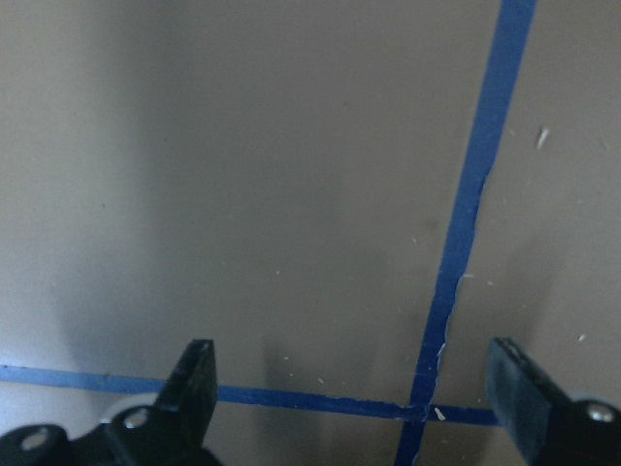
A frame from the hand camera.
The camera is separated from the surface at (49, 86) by 150 mm.
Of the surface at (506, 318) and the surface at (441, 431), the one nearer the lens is the surface at (506, 318).
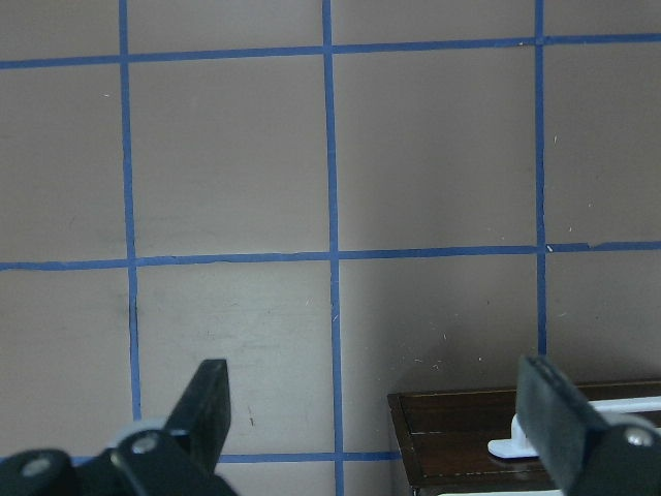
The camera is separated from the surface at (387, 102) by 558 mm.
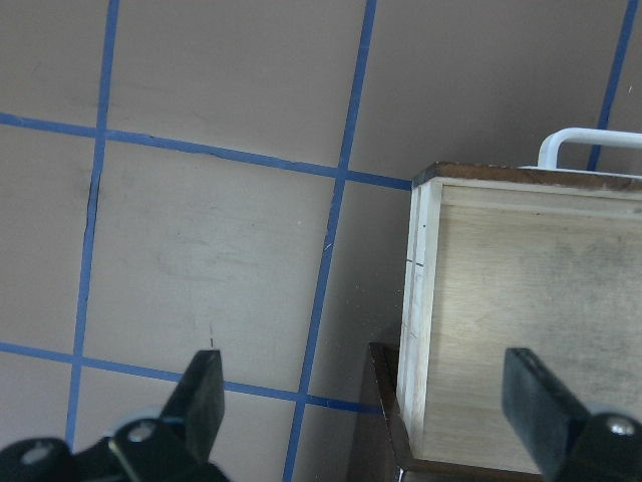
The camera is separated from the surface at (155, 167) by 461 mm.
